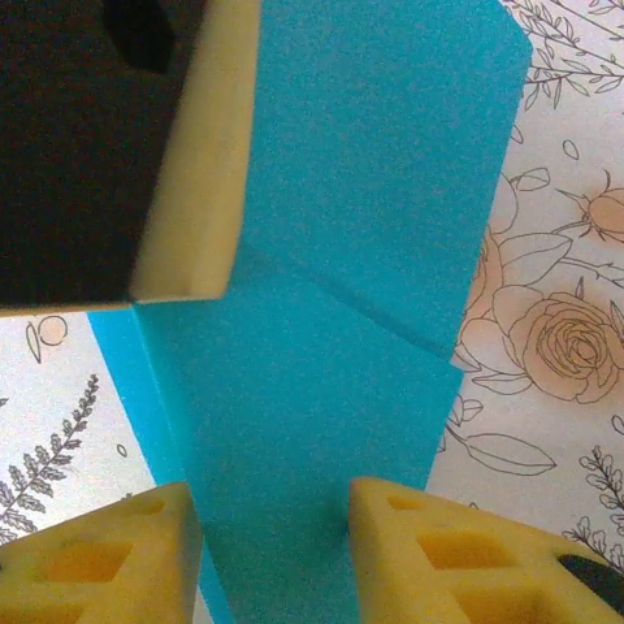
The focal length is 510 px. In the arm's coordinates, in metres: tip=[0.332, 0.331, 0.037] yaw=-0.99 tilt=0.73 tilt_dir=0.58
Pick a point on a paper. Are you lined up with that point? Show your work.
Paper: pixel (562, 442)
Where the gripper would land if lowered straight down: (276, 505)
Gap right in the picture ≈ 0.066 m
Gap up in the picture ≈ 0.012 m
Picture right, in the arm's axes = (cos(yaw), sin(yaw)) = (cos(-0.99), sin(-0.99)) = (0.549, -0.836)
Picture up, in the arm's axes = (-sin(yaw), cos(yaw)) = (0.836, 0.549)
Move = gap right × picture right + gap up × picture up = 0.066 × (0.549, -0.836) + 0.012 × (0.836, 0.549) = (0.046, -0.049) m
Goal = tip + move = (0.332, 0.331) + (0.046, -0.049) = (0.378, 0.282) m
Distance to move = √(0.046² + (-0.049)²) = 0.067 m
Lined up (within 0.02 m)? 0.067 ≥ 0.02, so no
